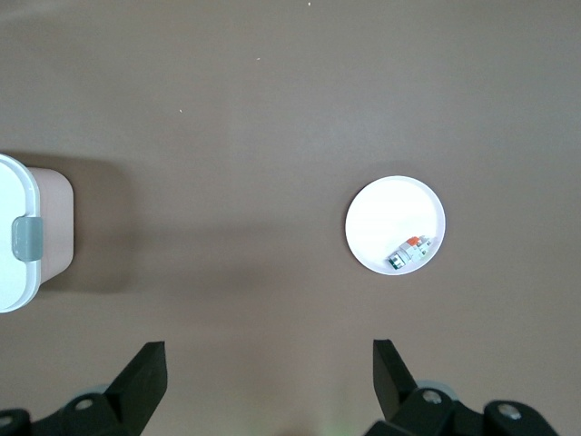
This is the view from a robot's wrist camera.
range to the spot at pixel column 85, row 380	702mm
measured depth of the spot at pixel column 188, row 68	620mm
the spot at pixel column 381, row 121 depth from viewpoint	635mm
